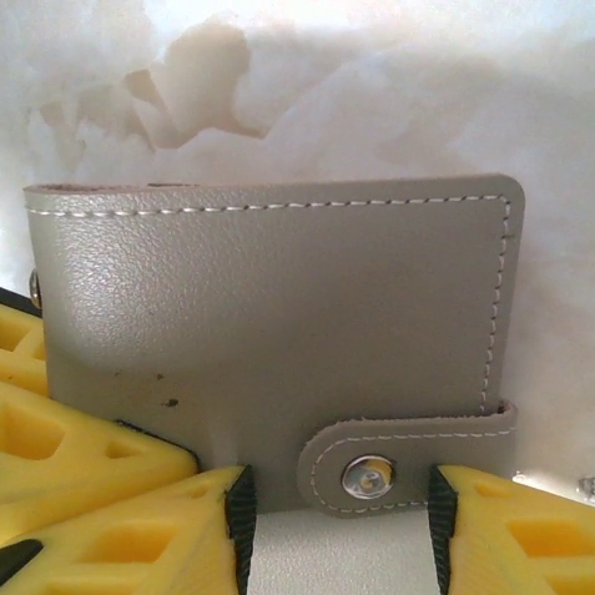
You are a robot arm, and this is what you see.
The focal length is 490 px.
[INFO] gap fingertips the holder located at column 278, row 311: 0.039 metres
